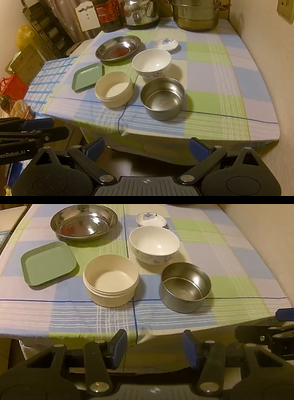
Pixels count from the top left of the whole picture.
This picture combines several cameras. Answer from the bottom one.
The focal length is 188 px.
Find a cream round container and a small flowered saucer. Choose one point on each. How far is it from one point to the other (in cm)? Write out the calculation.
Cream round container: pixel (111, 280), depth ≈ 42.9 cm
Small flowered saucer: pixel (151, 219), depth ≈ 62.5 cm
Offset across the image ≈ 23.8 cm
Depth offset = 62.5 - 42.9 = 19.6 cm
Distance = sqrt(offset across the image^2 + depth offset^2) = sqrt(23.8^2 + 19.6^2) = 30.8 cm
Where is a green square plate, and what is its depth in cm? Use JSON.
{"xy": [48, 263], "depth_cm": 42.6}
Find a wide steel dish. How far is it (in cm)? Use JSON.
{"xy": [84, 222], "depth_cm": 55.5}
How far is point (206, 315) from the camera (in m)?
0.407
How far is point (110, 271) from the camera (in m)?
0.448
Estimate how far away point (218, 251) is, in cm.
57.8
